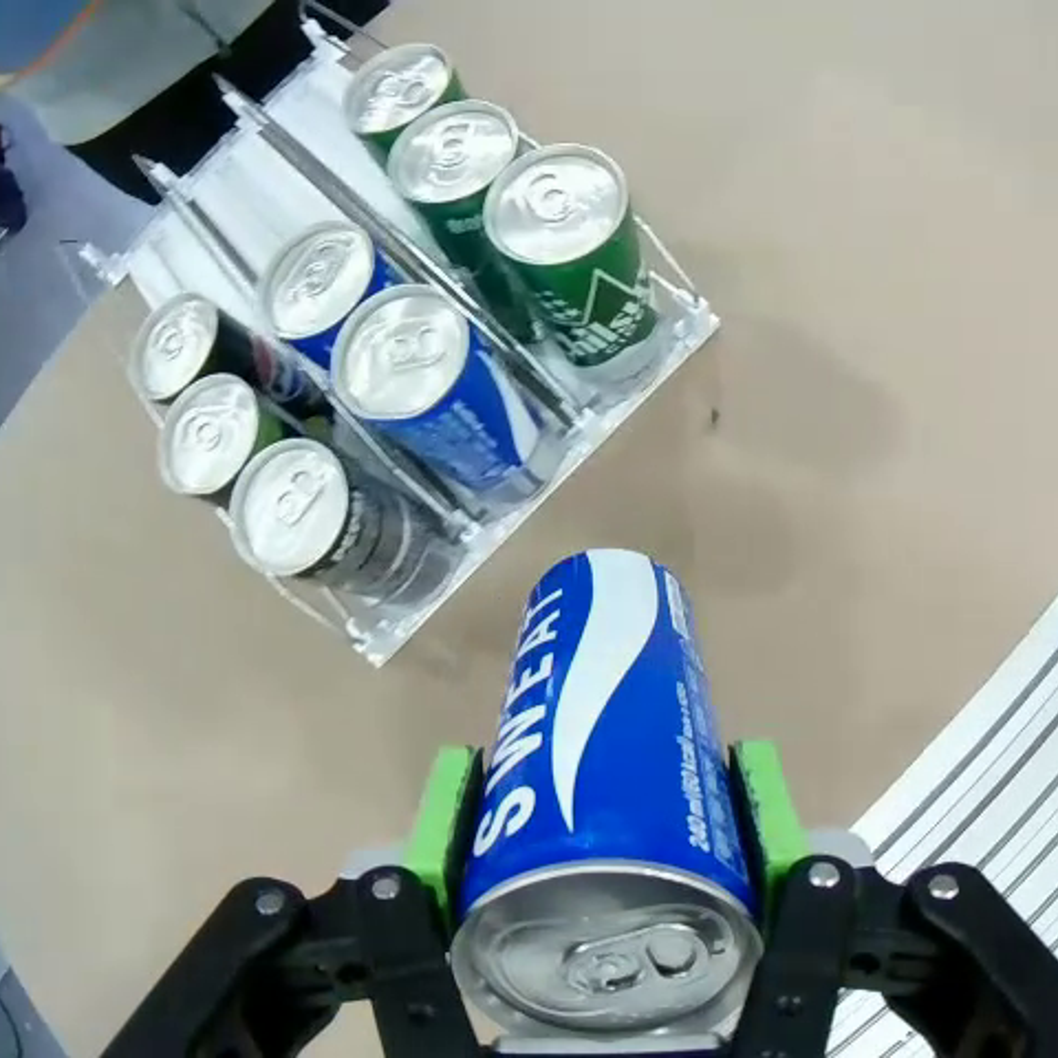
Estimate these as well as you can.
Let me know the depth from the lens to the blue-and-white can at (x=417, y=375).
26.6 centimeters

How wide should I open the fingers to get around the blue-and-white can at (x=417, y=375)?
4.5 centimeters

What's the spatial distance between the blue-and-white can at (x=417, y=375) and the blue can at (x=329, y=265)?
6.6 centimeters

